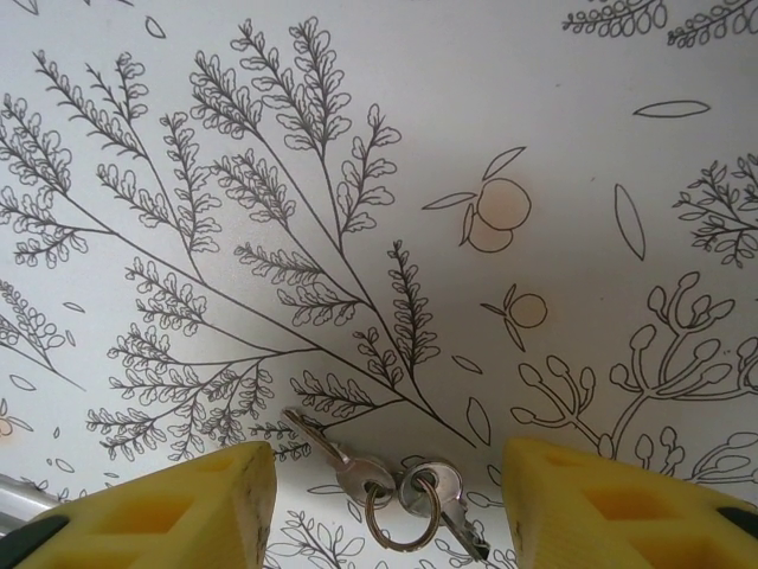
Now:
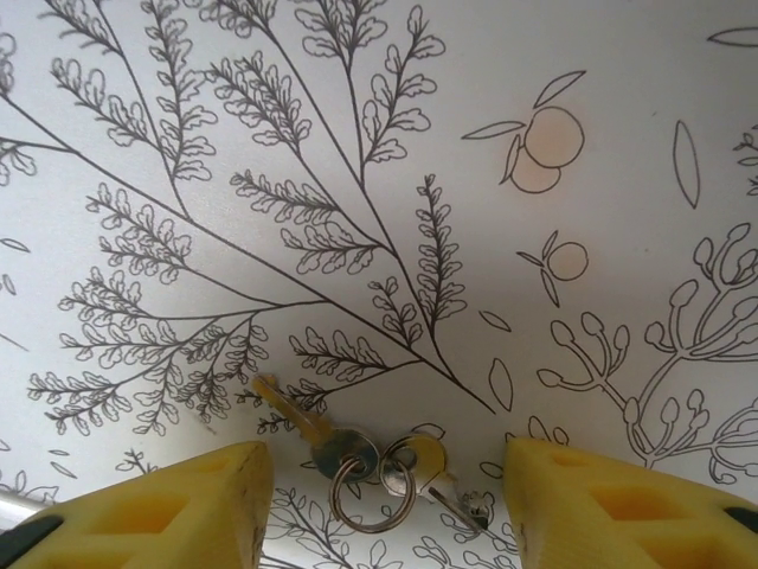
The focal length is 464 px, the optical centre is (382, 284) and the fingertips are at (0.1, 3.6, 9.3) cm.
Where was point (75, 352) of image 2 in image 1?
[121, 392]
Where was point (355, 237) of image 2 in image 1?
[339, 295]
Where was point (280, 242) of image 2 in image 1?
[277, 300]
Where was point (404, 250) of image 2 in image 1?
[381, 305]
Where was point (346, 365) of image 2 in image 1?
[339, 403]
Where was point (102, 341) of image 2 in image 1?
[141, 383]
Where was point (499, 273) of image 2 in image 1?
[466, 322]
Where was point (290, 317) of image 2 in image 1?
[290, 362]
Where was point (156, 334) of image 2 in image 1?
[183, 377]
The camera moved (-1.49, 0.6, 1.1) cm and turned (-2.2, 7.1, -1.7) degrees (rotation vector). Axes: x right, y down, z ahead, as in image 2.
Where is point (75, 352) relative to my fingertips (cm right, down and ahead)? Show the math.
In image 1: (121, 392)
Lens distortion: small
Corrected for the turn = (121, 392) rotated by (2.2, -7.1, 1.7) degrees = (39, 372)
Shift in x = 39 - 75 = -36 px
Pixels from centre = 39 - 382 = -343 px
Depth = (focal length × move right - pixels from centre × move ahead) / shift = (464 × (-1.49) - (-343) × 1.1) / (-36) = (-691.36 - (-377.3)) / (-36) = -314.06 / (-36) = 8.7 cm
Right of the camera = (x - centre x) × depth / focal length = (75 - 382) × 8.7 / 464 = -5.8 cm
Down from the camera = (y - centre y) × depth / focal length = (352 - 284) × 8.7 / 464 = 1.3 cm
From the fingertips = (right, down, depth) - fingertips = (-5.8, 1.3, 8.7) - (0.1, 3.6, 9.3) = (-5.9, -2.3, -0.6) cm
Would closing now pinch that exact spot? no
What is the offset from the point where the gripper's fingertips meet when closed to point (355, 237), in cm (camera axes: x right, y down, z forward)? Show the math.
In image 1: (339, 295)
Lens distortion: small
Corrected for the turn = (339, 295) rotated by (2.2, -7.1, 1.7) degrees = (280, 275)
Shift in x = 280 - 355 = -75 px
Pixels from centre = 280 - 382 = -102 px
Depth = (focal length × move right - pixels from centre × move ahead) / shift = (464 × (-1.49) - (-102) × 1.1) / (-75) = (-691.36 - (-112.2)) / (-75) = -579.16 / (-75) = 7.7 cm
Right of the camera = (x - centre x) × depth / focal length = (355 - 382) × 7.7 / 464 = -0.4 cm
Down from the camera = (y - centre y) × depth / focal length = (237 - 284) × 7.7 / 464 = -0.8 cm
From the fingertips = (right, down, depth) - fingertips = (-0.4, -0.8, 7.7) - (0.1, 3.6, 9.3) = (-0.5, -4.4, -1.6) cm
Would closing now pinch that exact spot? no
